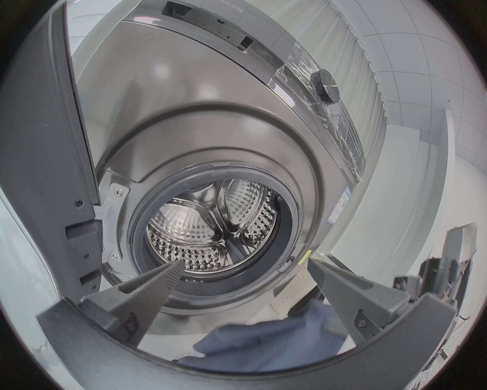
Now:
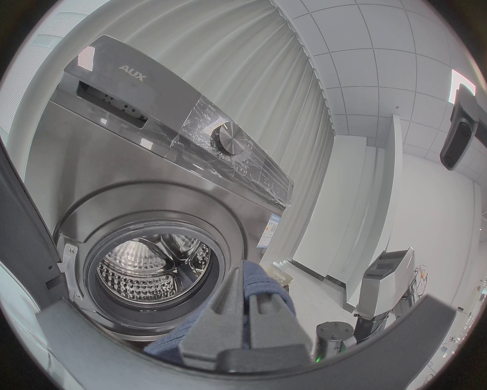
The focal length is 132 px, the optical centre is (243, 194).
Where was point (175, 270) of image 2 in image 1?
[222, 243]
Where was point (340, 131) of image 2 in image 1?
[393, 120]
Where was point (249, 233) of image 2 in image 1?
[327, 201]
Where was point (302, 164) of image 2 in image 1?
hidden
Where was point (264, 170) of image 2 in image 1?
[349, 132]
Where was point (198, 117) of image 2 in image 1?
[298, 57]
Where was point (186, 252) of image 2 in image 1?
[237, 225]
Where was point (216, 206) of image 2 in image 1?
[304, 160]
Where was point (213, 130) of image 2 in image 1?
[312, 73]
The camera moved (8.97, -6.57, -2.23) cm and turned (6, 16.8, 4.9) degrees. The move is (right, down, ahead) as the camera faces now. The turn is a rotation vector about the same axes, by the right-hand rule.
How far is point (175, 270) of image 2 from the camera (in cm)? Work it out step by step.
Match in image 1: (222, 243)
Lens distortion: too large to triangulate
Depth ≈ 51.6 cm
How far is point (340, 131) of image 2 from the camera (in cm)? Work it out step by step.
Match in image 1: (393, 120)
Lens distortion: too large to triangulate
Depth ≈ 233.8 cm
